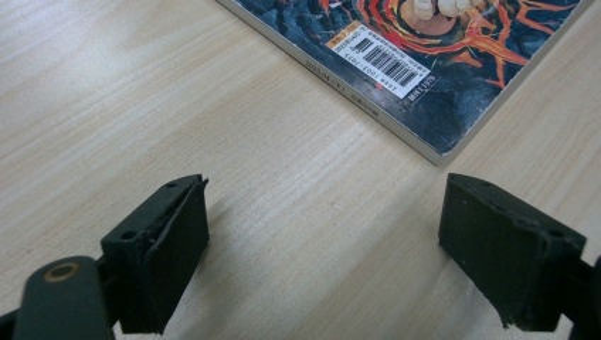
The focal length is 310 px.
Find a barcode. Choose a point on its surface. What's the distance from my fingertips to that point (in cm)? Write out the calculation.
Where the fingertips would meet: pixel (326, 190), depth ≈ 11.4 cm
Barcode: pixel (393, 67), depth ≈ 12.3 cm
Ahead = object depth − fingertip depth = 12.3 − 11.4 = 0.9 cm
Right of the fingertips ≈ 2.8 cm
Down from the fingertips ≈ -4.9 cm
Total distance = √(ahead² + right² + down²) = √(0.9² + 2.8² + (-4.9)²) = 5.7 cm
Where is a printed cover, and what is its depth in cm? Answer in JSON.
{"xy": [433, 77], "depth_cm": 12.1}
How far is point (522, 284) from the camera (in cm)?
6.2
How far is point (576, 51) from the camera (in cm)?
13.7
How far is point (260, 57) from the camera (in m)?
0.135
